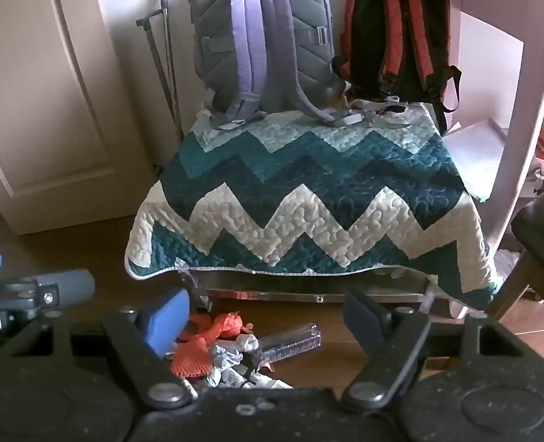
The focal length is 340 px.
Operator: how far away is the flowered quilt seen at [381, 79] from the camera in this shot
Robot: I can't answer that: there isn't a flowered quilt in the photo.
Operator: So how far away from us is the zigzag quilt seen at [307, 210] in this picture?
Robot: 564mm
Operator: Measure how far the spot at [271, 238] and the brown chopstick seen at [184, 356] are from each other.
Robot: I don't see any brown chopstick in this image.
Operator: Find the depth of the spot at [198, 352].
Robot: 700mm
